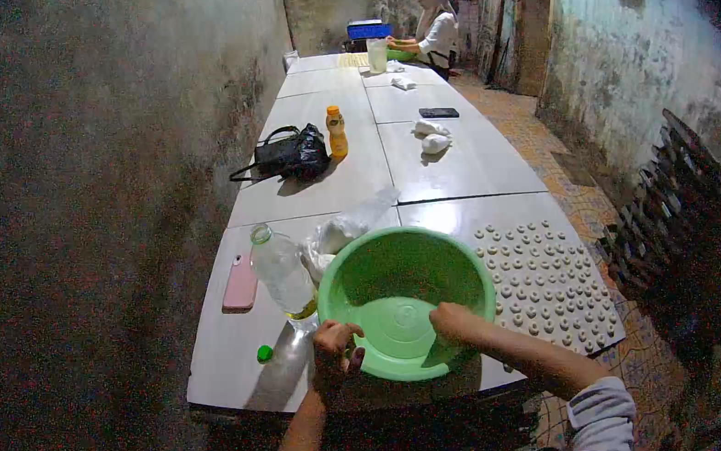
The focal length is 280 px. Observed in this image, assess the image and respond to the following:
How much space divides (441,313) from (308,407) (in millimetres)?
255

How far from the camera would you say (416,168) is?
83.8cm

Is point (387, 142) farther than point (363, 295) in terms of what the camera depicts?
Yes

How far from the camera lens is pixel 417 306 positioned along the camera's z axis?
554mm

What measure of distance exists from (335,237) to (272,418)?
0.393 metres

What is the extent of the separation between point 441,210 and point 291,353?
19.83 inches

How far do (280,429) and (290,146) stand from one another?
2.615ft

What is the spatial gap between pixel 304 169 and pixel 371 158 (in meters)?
0.218

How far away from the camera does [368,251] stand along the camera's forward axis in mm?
522

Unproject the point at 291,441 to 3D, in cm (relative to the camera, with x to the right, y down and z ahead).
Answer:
(-11.1, 34.9, 35.0)

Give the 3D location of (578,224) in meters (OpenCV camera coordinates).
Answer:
(1.773, -0.043, 1.796)

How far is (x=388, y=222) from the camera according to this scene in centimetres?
68.8

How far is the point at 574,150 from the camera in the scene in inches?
89.19

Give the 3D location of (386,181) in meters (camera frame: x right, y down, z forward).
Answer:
(0.073, -0.126, 0.801)

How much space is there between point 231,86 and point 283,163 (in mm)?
1199

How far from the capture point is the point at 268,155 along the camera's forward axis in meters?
0.917

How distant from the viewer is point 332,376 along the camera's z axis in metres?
0.363

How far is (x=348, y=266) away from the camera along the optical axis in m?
0.520

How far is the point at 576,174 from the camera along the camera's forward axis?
2140 millimetres
